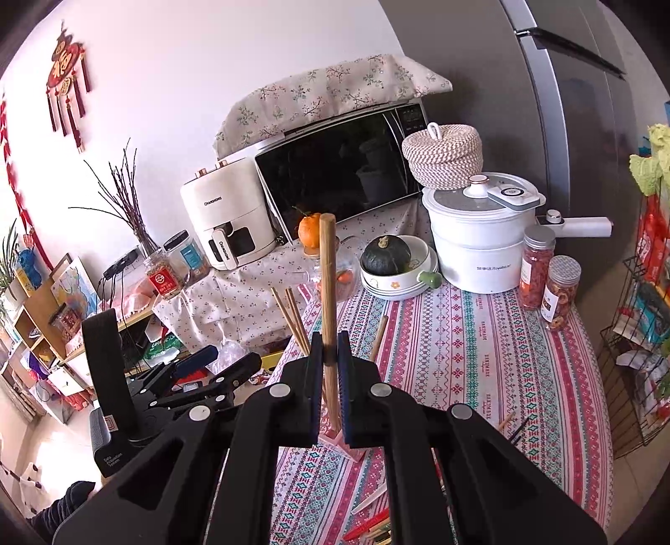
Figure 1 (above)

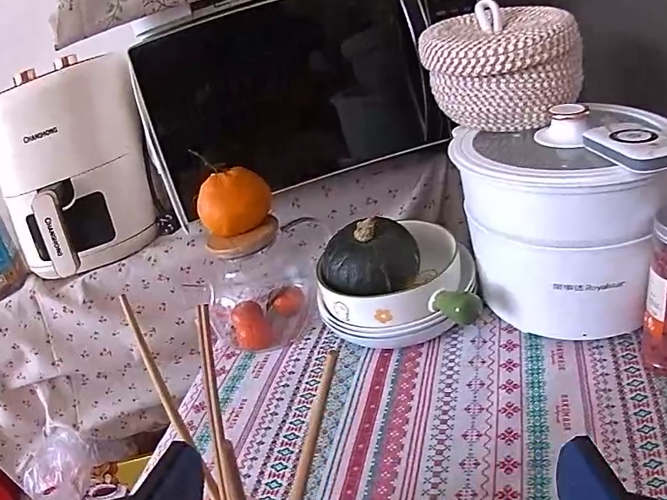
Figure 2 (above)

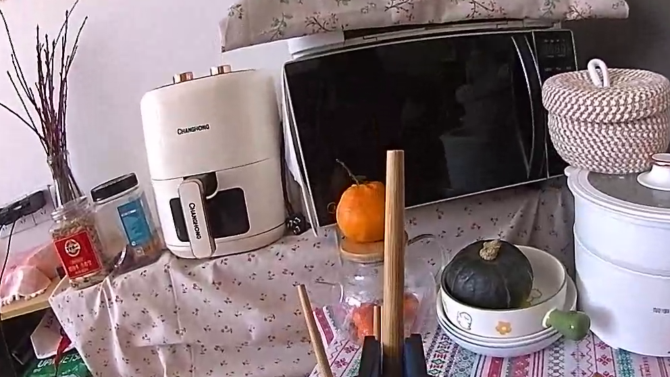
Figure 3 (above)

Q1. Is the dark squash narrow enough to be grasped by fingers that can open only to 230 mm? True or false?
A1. True

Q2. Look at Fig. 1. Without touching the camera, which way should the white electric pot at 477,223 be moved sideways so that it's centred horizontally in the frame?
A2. Left

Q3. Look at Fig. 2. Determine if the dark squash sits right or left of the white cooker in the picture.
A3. Left

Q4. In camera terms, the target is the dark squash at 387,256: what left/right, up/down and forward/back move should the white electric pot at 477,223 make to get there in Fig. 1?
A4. 119 mm left, 42 mm down, 148 mm forward

